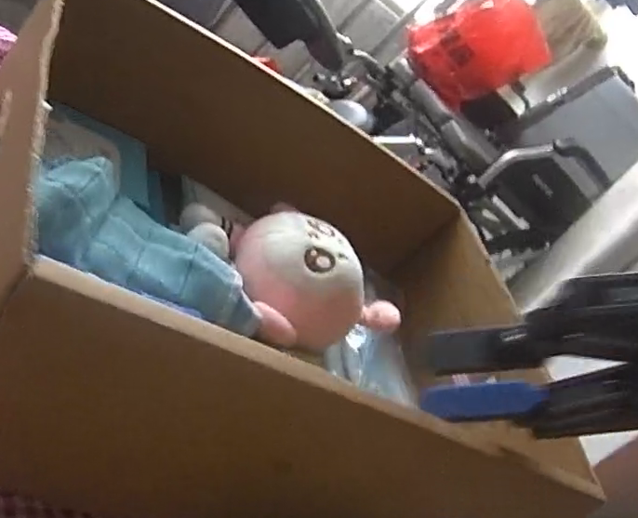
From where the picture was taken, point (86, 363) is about 7.5 inches away.
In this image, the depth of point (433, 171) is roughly 53.3 inches.
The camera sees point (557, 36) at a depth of 79.2 inches.
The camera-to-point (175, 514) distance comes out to 10.5 inches.
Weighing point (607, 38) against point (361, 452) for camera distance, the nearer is point (361, 452).
